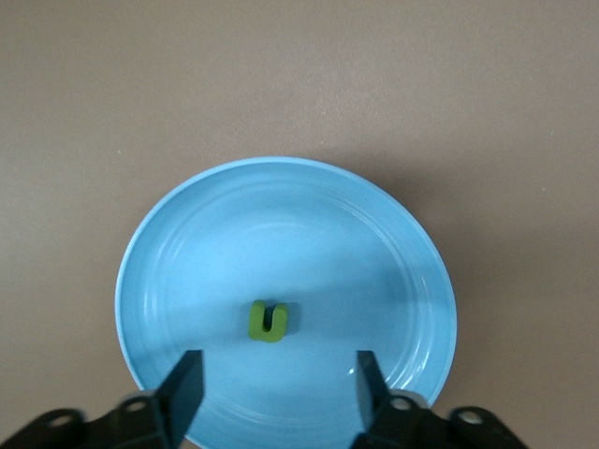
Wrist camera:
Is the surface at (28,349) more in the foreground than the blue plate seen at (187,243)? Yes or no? no
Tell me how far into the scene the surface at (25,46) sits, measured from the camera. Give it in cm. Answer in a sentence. Along the camera's viewing axis, the surface at (25,46) is 21.0 cm out.
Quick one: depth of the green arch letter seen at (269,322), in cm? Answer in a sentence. From the lens, the green arch letter seen at (269,322) is about 22.7 cm away.
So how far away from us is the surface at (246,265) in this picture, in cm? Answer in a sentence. The distance between the lens and the surface at (246,265) is 22.1 cm.
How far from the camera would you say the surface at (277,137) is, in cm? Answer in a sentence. The camera is separated from the surface at (277,137) by 21.0 cm.
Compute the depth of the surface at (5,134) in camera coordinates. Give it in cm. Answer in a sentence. The estimated depth of the surface at (5,134) from the camera is 22.2 cm.
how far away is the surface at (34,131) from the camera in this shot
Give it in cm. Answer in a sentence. The distance from the camera to the surface at (34,131) is 22.0 cm.
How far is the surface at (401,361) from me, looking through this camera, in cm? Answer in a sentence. The estimated depth of the surface at (401,361) from the camera is 22.0 cm.
